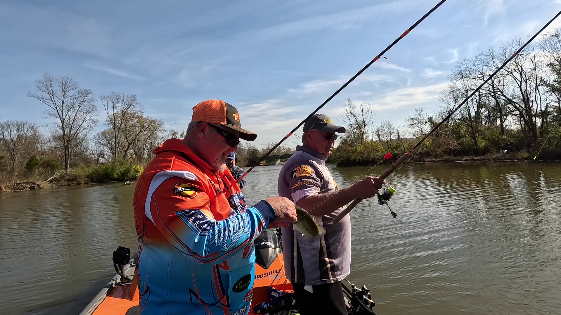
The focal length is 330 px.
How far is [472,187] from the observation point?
16.1 meters

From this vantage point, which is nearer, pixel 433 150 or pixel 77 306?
pixel 77 306

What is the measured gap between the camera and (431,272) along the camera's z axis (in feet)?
22.3

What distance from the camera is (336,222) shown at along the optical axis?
8.54ft

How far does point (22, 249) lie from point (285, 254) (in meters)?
11.8

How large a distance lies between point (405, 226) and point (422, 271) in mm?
3431

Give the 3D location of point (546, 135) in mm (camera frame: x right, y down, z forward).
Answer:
(23830, -1976, 29141)

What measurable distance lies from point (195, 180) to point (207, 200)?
0.11 meters

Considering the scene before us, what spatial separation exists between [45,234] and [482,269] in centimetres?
1444

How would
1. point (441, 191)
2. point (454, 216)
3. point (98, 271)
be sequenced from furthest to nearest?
point (441, 191) → point (454, 216) → point (98, 271)

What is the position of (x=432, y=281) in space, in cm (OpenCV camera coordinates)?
(300, 244, 642)

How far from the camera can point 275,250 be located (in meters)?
5.26

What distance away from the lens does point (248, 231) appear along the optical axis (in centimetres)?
155

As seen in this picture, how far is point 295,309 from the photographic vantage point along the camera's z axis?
3.64m

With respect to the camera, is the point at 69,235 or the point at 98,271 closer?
the point at 98,271

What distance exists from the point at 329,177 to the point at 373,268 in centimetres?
529

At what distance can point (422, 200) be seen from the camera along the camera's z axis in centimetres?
1391

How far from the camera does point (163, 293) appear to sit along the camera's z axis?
1.55 metres

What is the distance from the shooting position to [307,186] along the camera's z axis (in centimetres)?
254

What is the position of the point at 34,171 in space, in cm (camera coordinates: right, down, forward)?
(-3046, 168, 4025)

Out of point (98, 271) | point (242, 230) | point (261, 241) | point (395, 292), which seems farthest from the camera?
point (98, 271)

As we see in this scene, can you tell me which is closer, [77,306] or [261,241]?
[261,241]

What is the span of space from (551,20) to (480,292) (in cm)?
455
